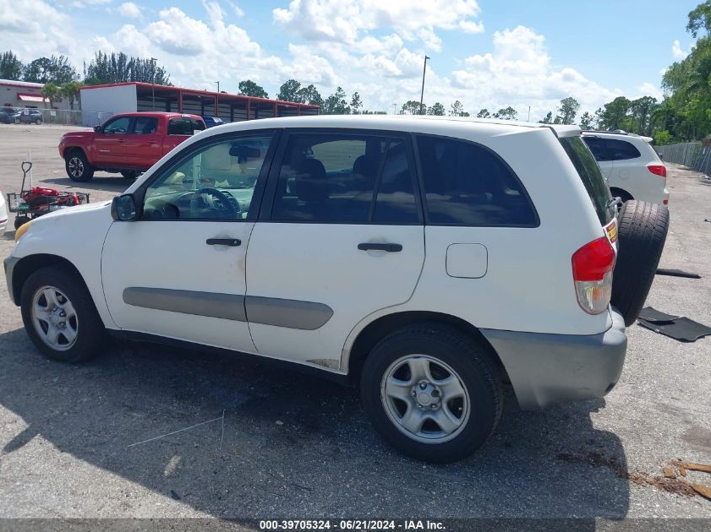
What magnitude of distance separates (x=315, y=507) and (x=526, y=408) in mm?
1218

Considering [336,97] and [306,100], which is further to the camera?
[306,100]

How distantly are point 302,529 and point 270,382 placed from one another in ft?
5.30

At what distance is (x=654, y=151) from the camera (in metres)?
11.4

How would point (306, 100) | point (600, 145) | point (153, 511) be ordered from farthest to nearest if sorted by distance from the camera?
1. point (306, 100)
2. point (600, 145)
3. point (153, 511)

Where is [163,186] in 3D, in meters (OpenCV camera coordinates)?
(-1.28, -0.53, 4.04)

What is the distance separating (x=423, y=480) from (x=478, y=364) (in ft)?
2.27

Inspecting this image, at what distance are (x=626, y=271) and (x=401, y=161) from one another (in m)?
1.57

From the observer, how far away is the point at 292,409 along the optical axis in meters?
3.95

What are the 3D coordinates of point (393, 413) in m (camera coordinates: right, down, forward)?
(0.21, 0.83, 3.41)

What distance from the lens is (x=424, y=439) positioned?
3.36m

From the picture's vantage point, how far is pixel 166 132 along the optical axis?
50.1 feet

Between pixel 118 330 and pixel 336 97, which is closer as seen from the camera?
pixel 118 330

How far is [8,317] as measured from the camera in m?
5.45

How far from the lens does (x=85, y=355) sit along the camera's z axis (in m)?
4.46

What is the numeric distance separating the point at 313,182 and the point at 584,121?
76000mm

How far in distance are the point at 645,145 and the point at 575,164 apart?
29.4 feet

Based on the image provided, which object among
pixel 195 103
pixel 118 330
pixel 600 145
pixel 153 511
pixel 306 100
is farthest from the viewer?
pixel 306 100

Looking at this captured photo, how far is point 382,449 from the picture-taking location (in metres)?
3.52

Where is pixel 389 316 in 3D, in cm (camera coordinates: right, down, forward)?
(19, 28, 340)

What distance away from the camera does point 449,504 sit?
302 centimetres

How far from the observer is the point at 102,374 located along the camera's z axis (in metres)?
4.38

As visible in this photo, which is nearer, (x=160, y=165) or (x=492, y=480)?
(x=492, y=480)
